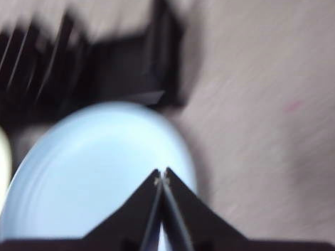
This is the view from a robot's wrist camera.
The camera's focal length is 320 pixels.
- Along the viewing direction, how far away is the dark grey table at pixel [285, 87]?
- approximately 29.9 cm
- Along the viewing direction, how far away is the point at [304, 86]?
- approximately 29.3 cm
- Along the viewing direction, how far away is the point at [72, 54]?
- approximately 35.9 cm
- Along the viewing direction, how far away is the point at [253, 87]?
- approximately 31.2 cm
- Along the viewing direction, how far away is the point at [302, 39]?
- approximately 31.4 cm
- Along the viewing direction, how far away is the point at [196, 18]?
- approximately 38.0 cm
